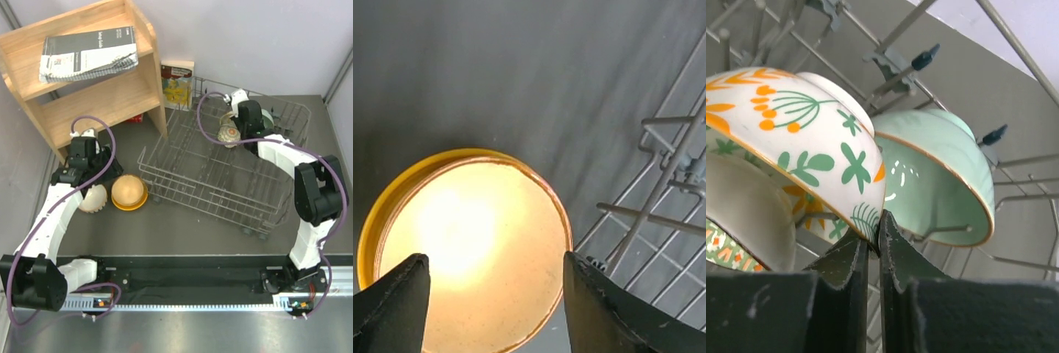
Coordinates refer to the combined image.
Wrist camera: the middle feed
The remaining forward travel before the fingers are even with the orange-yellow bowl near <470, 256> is 3.0 in.
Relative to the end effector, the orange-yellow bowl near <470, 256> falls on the left.
